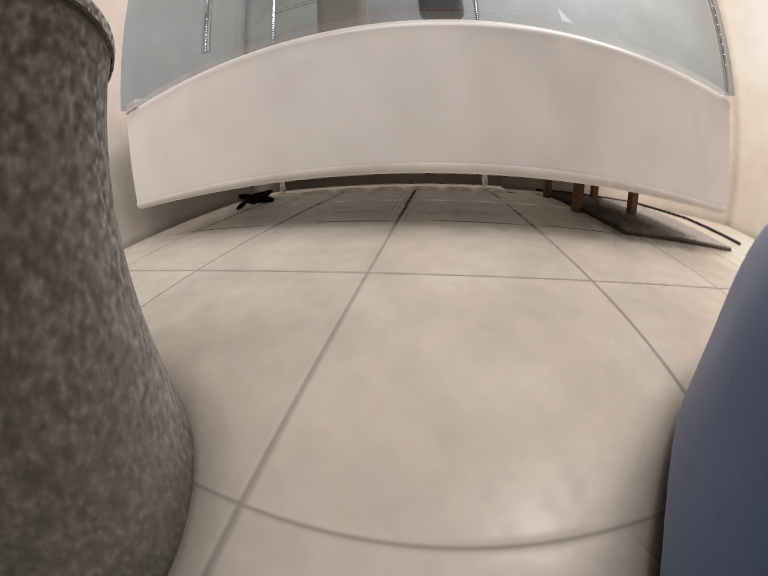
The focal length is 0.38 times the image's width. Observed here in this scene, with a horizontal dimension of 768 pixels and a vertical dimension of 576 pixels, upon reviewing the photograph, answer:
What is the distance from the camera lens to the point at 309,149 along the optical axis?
2.062 ft

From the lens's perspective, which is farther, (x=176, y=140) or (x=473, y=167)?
(x=176, y=140)

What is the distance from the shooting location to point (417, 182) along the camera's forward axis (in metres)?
1.608

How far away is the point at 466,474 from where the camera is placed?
0.161m

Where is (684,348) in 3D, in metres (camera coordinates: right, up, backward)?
(0.372, -0.075, -0.224)

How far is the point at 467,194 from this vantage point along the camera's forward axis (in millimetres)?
1277

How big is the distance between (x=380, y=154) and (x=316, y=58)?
0.947 feet

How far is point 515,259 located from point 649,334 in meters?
0.282

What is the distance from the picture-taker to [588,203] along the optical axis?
3.370 ft

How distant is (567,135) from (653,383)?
21.75 inches

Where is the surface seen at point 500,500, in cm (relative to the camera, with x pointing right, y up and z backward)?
(7.2, -13.1, -14.0)

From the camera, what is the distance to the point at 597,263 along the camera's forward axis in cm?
47.6

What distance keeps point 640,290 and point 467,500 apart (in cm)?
45.8

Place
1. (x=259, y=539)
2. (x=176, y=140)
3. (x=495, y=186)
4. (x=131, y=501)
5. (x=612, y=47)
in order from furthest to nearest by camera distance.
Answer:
(x=495, y=186) → (x=176, y=140) → (x=612, y=47) → (x=259, y=539) → (x=131, y=501)

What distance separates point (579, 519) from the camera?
112 mm

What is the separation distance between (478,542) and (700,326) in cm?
44.3

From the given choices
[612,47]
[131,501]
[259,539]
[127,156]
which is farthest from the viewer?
[127,156]

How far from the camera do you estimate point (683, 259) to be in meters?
0.491

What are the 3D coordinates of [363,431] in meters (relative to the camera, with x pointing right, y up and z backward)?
(-0.015, -0.106, -0.201)

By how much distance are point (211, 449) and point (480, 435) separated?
0.204 m

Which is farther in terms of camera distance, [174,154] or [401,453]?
[174,154]

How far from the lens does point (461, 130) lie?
0.556 m

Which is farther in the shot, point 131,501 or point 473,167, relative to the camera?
point 473,167
